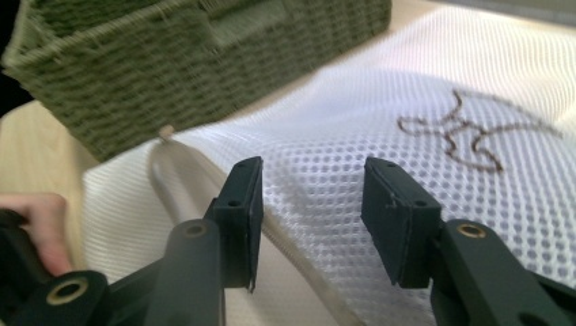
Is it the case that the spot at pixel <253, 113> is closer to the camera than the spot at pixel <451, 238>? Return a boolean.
false
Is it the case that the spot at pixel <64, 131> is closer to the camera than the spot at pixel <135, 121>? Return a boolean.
false
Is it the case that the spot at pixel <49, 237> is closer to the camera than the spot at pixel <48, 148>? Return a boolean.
true
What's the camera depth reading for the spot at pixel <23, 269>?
13.5 cm
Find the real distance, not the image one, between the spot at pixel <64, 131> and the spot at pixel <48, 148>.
3.1 cm
